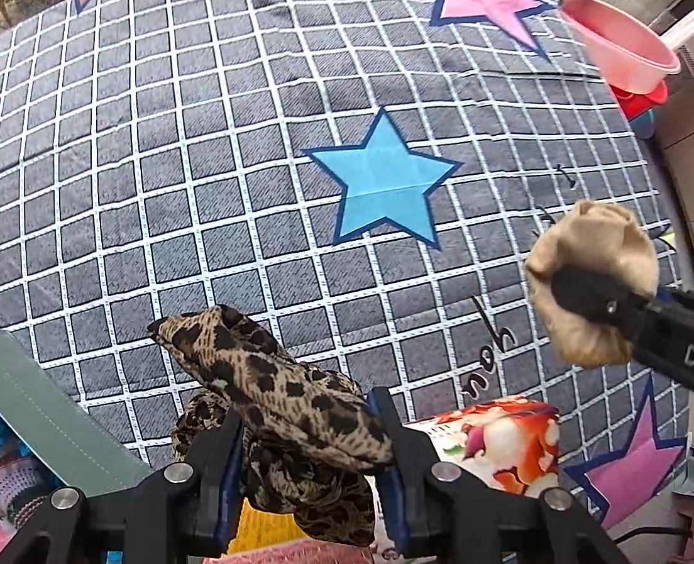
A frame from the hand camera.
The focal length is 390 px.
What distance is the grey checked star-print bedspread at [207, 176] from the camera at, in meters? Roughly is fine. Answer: 0.29m
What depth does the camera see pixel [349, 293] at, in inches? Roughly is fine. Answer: 11in
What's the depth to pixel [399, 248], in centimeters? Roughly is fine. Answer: 30cm
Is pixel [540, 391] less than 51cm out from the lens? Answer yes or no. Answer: Yes
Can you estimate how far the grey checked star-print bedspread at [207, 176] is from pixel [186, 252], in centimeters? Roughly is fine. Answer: 7cm
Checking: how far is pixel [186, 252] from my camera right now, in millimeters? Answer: 276mm
